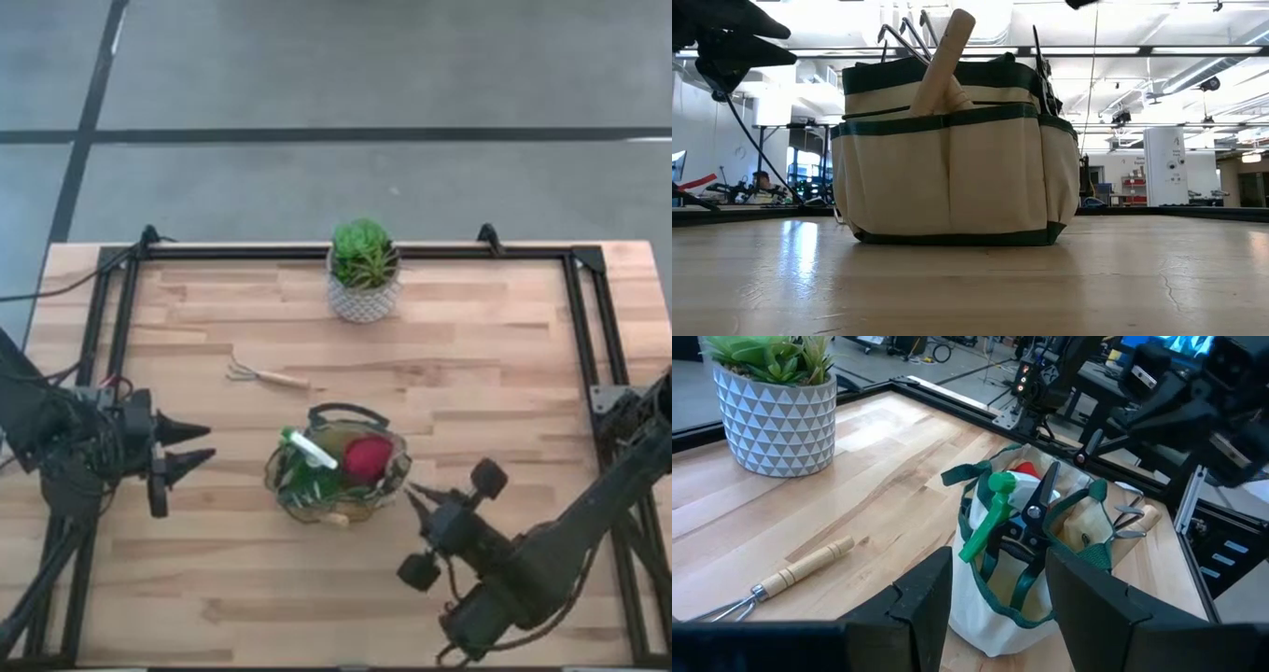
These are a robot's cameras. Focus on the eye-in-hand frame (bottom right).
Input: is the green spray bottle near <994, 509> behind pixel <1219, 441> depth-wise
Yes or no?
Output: no
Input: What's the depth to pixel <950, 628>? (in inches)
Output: roughly 11.7 in
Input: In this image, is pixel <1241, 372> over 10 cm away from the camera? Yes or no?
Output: yes
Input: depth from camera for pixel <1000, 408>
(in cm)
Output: roughly 84.4 cm
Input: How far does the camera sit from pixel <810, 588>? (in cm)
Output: roughly 28.9 cm
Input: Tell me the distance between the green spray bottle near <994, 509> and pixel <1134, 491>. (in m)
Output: roughly 0.584 m
